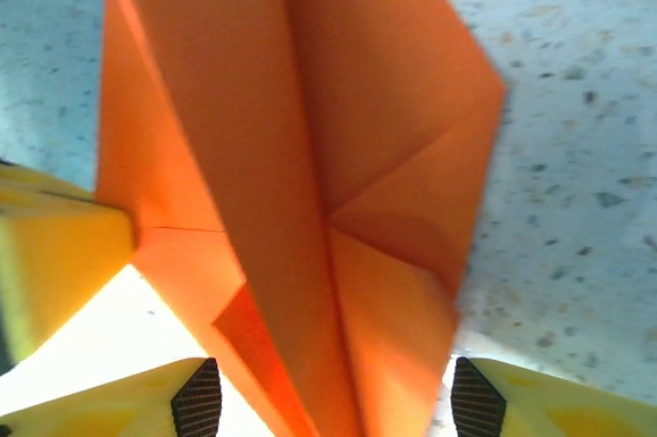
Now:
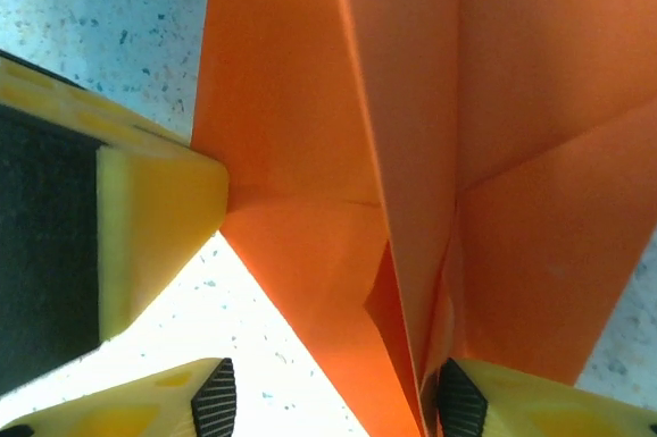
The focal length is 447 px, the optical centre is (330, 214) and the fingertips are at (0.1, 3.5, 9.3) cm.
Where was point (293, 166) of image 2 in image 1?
[185, 208]
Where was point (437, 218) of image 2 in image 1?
[297, 243]
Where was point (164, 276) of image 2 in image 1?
[70, 305]
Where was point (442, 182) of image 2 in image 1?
[299, 212]
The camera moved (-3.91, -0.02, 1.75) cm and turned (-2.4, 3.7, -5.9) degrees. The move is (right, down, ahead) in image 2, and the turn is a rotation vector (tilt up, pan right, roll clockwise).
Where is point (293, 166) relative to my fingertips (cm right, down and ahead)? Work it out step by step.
Match in image 1: (185, 208)
Lens distortion: small
Corrected for the turn = (185, 208) rotated by (2.4, -3.7, 5.9) degrees = (154, 172)
Parallax in x = 154 - 293 = -139 px
Pixels from centre = 154 - 330 = -176 px
Depth = (focal length · move right - pixels from centre · move ahead) / parallax = (447 · (-3.91) - (-176) · 1.75) / (-139) = (-1747.77 - (-308)) / (-139) = -1439.77 / (-139) = 10.4 cm
Right of the camera = (x - centre x) · depth / focal length = (293 - 330) · 10.4 / 447 = -0.9 cm
Down from the camera = (y - centre y) · depth / focal length = (166 - 214) · 10.4 / 447 = -1.1 cm
Offset = (right, down, depth) - fingertips = (-0.9, -1.1, 10.4) - (0.1, 3.5, 9.3) = (-1.0, -4.6, 1.1) cm
Would closing now pinch that exact spot? no
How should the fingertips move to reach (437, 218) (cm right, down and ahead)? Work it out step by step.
Match in image 1: (297, 243)
Lens distortion: small
Corrected for the turn = (297, 243) rotated by (2.4, -3.7, 5.9) degrees = (266, 219)
Parallax in x = 266 - 437 = -171 px
Pixels from centre = 266 - 330 = -64 px
Depth = (focal length · move right - pixels from centre · move ahead) / parallax = (447 · (-3.91) - (-64) · 1.75) / (-171) = (-1747.77 - (-112)) / (-171) = -1635.77 / (-171) = 9.6 cm
Right of the camera = (x - centre x) · depth / focal length = (437 - 330) · 9.6 / 447 = 2.3 cm
Down from the camera = (y - centre y) · depth / focal length = (218 - 214) · 9.6 / 447 = 0.1 cm
Offset = (right, down, depth) - fingertips = (2.3, 0.1, 9.6) - (0.1, 3.5, 9.3) = (2.2, -3.4, 0.3) cm
Would closing now pinch that exact spot? no
